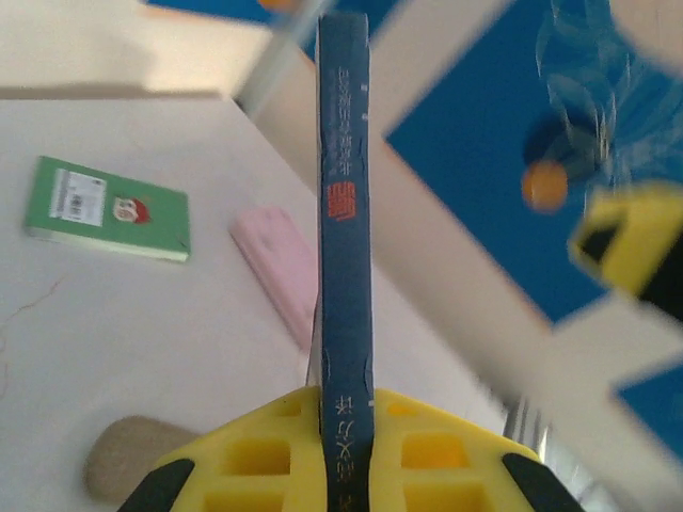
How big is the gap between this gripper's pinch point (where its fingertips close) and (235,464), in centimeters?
3.0

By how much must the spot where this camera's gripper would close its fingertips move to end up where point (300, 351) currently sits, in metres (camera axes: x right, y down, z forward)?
(-0.050, 0.076, 0.392)

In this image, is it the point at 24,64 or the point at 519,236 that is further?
the point at 519,236

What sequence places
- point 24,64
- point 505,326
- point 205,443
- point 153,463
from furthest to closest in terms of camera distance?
point 505,326 > point 24,64 > point 153,463 > point 205,443

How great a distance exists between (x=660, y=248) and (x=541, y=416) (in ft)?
2.048

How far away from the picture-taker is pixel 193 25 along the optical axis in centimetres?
55.6

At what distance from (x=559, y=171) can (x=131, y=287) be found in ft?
1.864

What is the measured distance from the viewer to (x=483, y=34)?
23.01 inches

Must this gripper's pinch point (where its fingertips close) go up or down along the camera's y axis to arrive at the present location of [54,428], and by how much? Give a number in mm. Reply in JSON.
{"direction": "down", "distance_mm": 90}

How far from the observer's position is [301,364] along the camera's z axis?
47.4 cm

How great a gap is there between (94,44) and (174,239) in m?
0.247

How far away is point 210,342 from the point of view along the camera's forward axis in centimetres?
41.9

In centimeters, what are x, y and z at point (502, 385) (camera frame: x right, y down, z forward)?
(28.3, 23.1, 74.0)

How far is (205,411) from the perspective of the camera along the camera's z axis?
1.229 feet

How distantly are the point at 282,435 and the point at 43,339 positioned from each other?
34.3cm

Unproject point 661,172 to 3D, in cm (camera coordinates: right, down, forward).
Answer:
(41.6, -10.8, 54.2)

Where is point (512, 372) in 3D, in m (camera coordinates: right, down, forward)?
(0.295, 0.204, 0.723)

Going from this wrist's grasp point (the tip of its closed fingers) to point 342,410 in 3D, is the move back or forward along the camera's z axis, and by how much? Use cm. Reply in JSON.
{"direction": "back", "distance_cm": 2.5}

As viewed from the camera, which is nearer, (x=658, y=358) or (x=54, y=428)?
(x=54, y=428)

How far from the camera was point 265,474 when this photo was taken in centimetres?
7.2

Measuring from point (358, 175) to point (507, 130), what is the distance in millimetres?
610

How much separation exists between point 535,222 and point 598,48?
0.787 ft

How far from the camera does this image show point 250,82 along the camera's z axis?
2.443 ft

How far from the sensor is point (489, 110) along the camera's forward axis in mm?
612

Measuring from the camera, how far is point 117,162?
48.0 cm

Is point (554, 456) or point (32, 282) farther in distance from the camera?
point (554, 456)

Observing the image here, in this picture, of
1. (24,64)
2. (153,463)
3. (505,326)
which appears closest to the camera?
(153,463)
